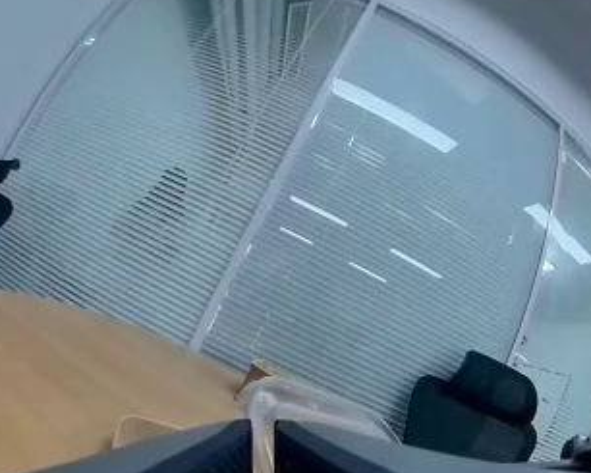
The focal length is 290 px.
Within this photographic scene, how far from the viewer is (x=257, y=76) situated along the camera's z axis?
3.663 feet

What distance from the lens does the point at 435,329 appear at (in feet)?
3.291

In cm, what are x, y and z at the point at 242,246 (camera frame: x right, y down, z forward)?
(-17.6, 3.0, 95.8)

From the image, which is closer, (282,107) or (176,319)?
(176,319)

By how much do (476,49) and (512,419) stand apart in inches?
66.92

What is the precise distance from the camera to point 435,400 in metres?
0.884

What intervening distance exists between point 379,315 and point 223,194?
0.691 meters

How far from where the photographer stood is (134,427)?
28.0 cm

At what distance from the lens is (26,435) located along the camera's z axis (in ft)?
0.625

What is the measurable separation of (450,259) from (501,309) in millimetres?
322

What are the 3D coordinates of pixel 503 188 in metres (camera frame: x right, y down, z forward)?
(0.905, -0.231, 1.164)

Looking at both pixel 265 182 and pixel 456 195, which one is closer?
pixel 265 182

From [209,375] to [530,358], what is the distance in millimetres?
1314

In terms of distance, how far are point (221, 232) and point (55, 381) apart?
69.5 cm

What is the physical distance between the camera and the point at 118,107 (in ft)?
3.374

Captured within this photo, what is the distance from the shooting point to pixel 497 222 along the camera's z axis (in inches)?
44.30

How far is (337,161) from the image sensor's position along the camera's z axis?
1.073m

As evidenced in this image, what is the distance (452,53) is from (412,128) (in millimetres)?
584

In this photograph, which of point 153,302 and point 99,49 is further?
point 99,49

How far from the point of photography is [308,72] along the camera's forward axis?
1145 millimetres

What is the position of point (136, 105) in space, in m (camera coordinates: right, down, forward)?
(-0.618, -0.544, 1.037)
